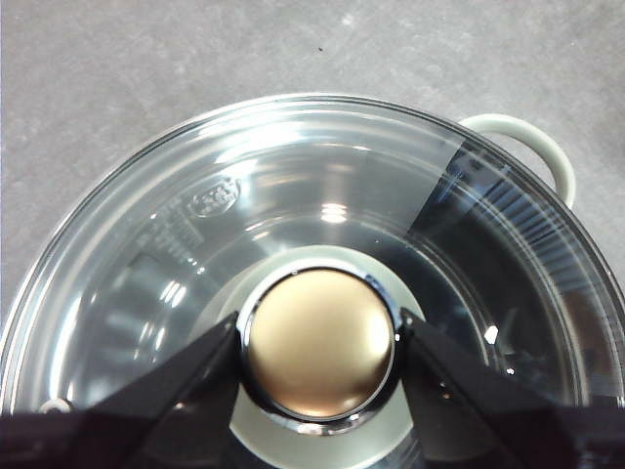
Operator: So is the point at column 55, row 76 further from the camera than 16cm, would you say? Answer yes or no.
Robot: Yes.
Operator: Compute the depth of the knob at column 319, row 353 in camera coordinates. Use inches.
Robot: 4.6in.
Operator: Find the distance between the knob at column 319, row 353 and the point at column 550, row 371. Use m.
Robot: 0.128m.
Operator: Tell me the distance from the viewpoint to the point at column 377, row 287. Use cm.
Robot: 12.3cm.
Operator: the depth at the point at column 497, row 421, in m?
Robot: 0.085m.
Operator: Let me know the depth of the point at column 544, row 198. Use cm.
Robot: 19.9cm.
